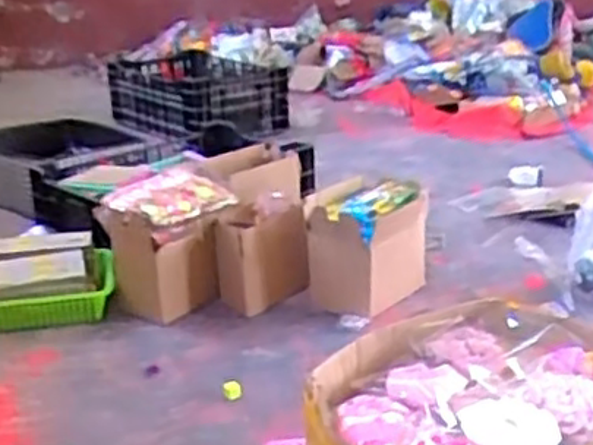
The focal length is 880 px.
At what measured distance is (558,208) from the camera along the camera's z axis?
2270 mm

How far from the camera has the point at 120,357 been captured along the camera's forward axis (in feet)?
5.54

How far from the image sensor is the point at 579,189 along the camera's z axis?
7.890ft

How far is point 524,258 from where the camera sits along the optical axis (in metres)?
2.08

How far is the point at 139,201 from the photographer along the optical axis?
72.10 inches

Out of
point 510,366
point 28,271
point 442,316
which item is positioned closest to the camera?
point 510,366

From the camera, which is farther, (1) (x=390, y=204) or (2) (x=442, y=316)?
(1) (x=390, y=204)

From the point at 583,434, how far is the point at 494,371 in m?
0.14

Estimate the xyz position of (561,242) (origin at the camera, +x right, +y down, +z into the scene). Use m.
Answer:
(0.649, 0.048, 2.133)

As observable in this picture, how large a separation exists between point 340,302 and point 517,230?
1.945 feet

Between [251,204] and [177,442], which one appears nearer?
[177,442]

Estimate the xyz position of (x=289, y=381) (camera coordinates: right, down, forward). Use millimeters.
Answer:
(-13, 284, 1569)

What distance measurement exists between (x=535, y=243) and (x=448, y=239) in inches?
8.21

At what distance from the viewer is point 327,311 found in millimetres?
1828

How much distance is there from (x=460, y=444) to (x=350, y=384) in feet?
0.67

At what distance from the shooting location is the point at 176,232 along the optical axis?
176.9cm

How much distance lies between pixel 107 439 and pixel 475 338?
0.65 m

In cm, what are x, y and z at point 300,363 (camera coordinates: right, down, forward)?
(0.8, 26.5, 164.4)

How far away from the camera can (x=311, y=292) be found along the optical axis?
1.87 meters

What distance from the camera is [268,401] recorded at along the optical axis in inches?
60.36

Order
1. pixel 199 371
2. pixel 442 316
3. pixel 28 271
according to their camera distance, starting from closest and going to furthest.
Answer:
pixel 442 316 < pixel 199 371 < pixel 28 271

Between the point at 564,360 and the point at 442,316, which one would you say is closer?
the point at 564,360

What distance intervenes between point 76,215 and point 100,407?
2.742 feet
